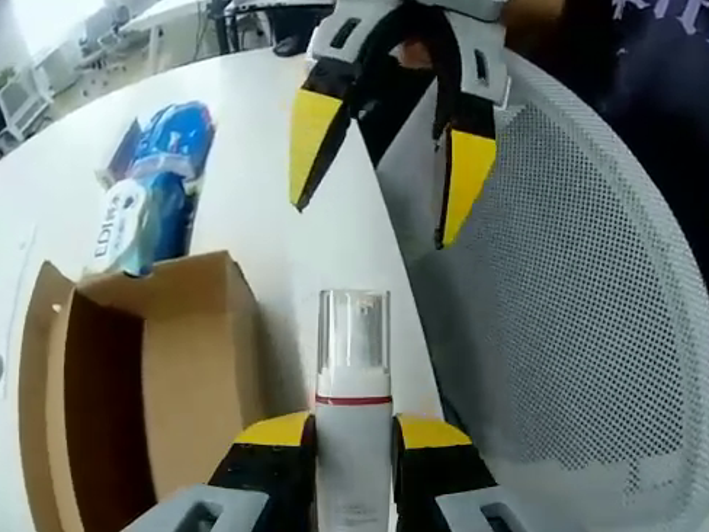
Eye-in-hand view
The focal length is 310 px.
| depth reading for the spot at (x=549, y=115) | 180 mm |
| depth difference (the white tabletop at (x=304, y=237) farther than the open cardboard shoe box at (x=144, y=384)) | 93 mm |
| the spot at (x=209, y=124) observed depth | 391 mm |
| depth reading for the white pump bottle at (x=353, y=428) | 95 mm |
| distant one of the spot at (x=349, y=133), the spot at (x=240, y=400) | the spot at (x=349, y=133) |
| deeper object, the spot at (x=603, y=358) vs the spot at (x=432, y=295) | the spot at (x=432, y=295) |
